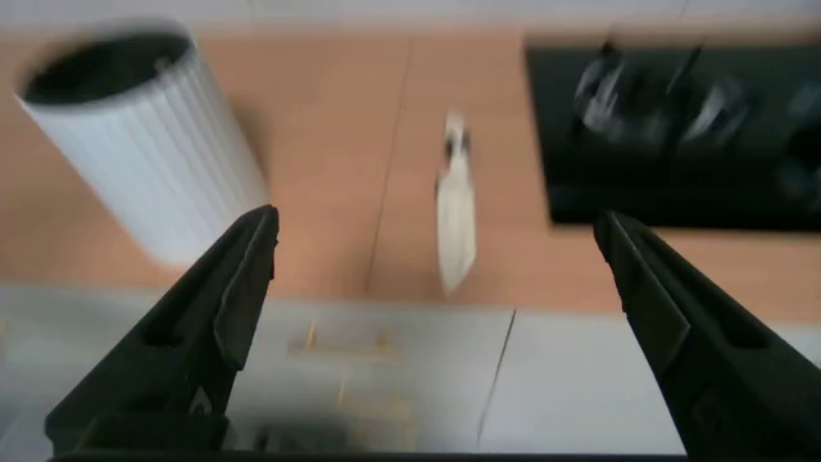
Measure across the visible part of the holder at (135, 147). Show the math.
Actual span ≈ 13.4 cm
Endpoints: (90, 184), (215, 83)
Apparent span = √((215 - 90)² + (184 - 83)²) = 161 px
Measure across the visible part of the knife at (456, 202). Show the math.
Actual span ≈ 4.4 cm
Endpoints: (436, 203), (475, 202)
Apparent span = √((475 - 436)² + (203 - 202)²) = 39 px
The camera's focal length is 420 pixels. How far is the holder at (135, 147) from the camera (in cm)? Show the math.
Depth = focal length · actual span / apparent span = 420 · 13.4 / 161 = 35.0 cm
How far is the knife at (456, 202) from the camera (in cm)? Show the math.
Depth = focal length · actual span / apparent span = 420 · 4.4 / 39 = 47.4 cm
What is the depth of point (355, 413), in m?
0.783
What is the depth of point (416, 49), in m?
0.719
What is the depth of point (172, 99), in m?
0.336
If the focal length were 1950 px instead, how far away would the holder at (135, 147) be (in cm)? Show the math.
Depth = focal length · actual span / apparent span = 1950 · 13.4 / 161 = 162.3 cm
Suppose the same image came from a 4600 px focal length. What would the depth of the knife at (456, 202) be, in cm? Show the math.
Depth = focal length · actual span / apparent span = 4600 · 4.4 / 39 = 519.0 cm
